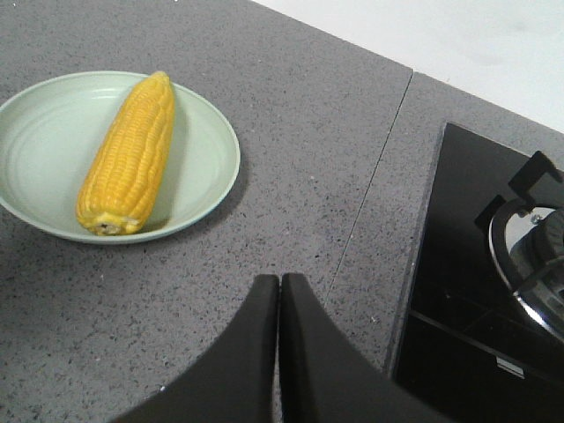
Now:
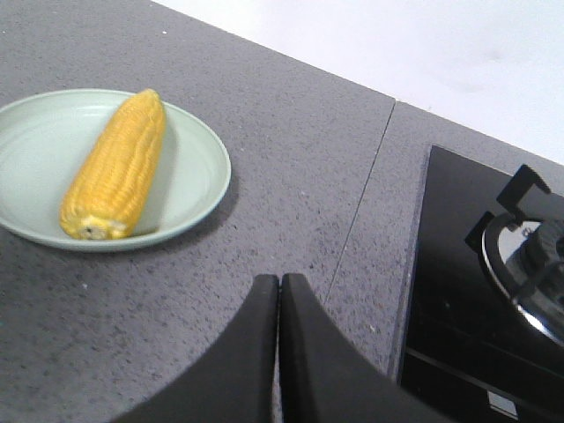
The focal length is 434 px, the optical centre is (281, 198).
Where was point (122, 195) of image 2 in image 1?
[134, 191]
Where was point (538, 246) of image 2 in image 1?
[544, 238]
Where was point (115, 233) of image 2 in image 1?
[128, 227]
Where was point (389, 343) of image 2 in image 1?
[389, 332]
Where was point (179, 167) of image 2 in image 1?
[190, 153]
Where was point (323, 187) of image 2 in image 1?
[333, 170]
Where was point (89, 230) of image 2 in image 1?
[104, 225]
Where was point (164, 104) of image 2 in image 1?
[174, 86]
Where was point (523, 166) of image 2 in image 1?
[538, 152]
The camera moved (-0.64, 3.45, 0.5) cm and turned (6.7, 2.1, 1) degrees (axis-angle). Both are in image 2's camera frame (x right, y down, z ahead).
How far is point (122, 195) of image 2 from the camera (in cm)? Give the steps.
In image 1: (134, 191)
Lens distortion: small
With the camera's turn undone = (134, 191) rotated by (-6.7, -2.1, -1) degrees = (116, 245)
Shift in y = 245 - 195 = 50 px
Pixels from centre = 245 - 198 = 47 px
Depth = (focal length * move down - pixels from centre * move ahead) / shift = (434 * 3.45 - 47 * 0.5) / 50 = (1497.3 - 23.5) / 50 = 1473.8 / 50 = 29.5 cm
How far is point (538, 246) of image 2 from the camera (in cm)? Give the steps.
In image 1: (544, 238)
Lens distortion: small
With the camera's turn undone = (544, 238) rotated by (-6.7, -2.1, -1) degrees = (528, 284)
Shift in y = 284 - 246 = 38 px
Pixels from centre = 284 - 198 = 86 px
Depth = (focal length * move down - pixels from centre * move ahead) / shift = (434 * 3.45 - 86 * 0.5) / 38 = (1497.3 - 43) / 38 = 1454.3 / 38 = 38.3 cm
